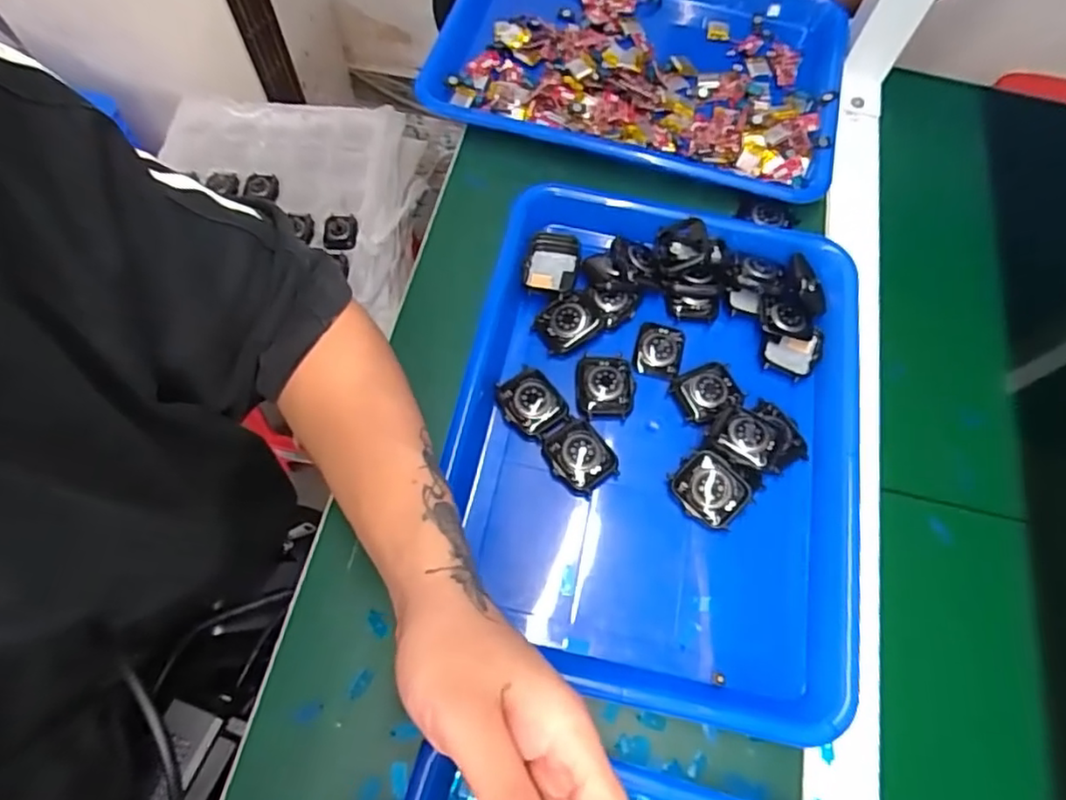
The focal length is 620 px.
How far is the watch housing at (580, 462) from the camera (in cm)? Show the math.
Edge pixels: (555, 427), (602, 484)
True span ≈ 4.7 cm
Span in pixels = √((602 − 555)² + (484 − 427)²) = 74 px
Depth = focal length × true span ÷ span in pixels = 620 × 4.7 ÷ 74 = 39.4 cm
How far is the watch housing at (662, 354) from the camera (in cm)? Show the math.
Edge pixels: (664, 325), (653, 375)
True span ≈ 3.6 cm
Span in pixels = √((664 − 653)² + (375 − 325)²) = 51 px
Depth = focal length × true span ÷ span in pixels = 620 × 3.6 ÷ 51 = 43.8 cm
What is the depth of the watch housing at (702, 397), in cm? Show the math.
Edge pixels: (679, 408), (731, 376)
True span ≈ 4.1 cm
Span in pixels = √((731 − 679)² + (408 − 376)²) = 61 px
Depth = focal length × true span ÷ span in pixels = 620 × 4.1 ÷ 61 = 41.7 cm
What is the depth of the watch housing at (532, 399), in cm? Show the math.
Edge pixels: (514, 376), (549, 429)
True span ≈ 4.3 cm
Span in pixels = √((549 − 514)² + (429 − 376)²) = 64 px
Depth = focal length × true span ÷ span in pixels = 620 × 4.3 ÷ 64 = 41.7 cm
